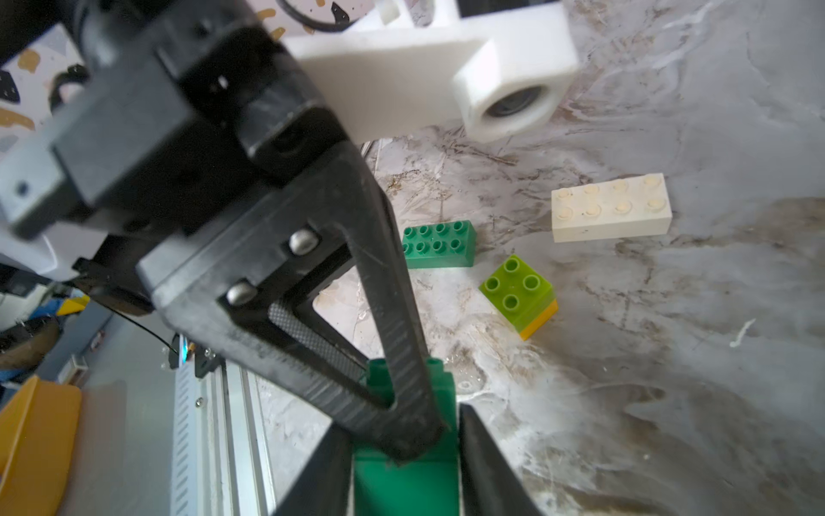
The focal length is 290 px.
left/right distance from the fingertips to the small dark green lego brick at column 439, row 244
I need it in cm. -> With respect to the gripper tips, the lateral displacement of the small dark green lego brick at column 439, row 244 is 2.6 cm to the right.
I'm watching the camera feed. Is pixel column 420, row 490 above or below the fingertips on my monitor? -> Pixel column 420, row 490 appears below the fingertips in the image.
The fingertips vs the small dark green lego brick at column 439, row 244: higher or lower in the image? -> In the image, the fingertips appear lower than the small dark green lego brick at column 439, row 244.
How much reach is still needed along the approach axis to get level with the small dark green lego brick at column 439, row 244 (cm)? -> In the gripper's forward direction, the gap from the tips to the small dark green lego brick at column 439, row 244 measures 15.8 cm.
